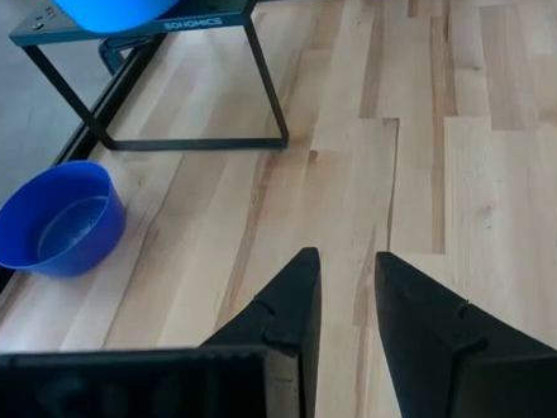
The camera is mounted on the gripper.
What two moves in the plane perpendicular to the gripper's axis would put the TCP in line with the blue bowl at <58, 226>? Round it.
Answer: Left 27 centimeters, then down 12 centimeters.
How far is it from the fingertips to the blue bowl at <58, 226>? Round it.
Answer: 41 centimeters.
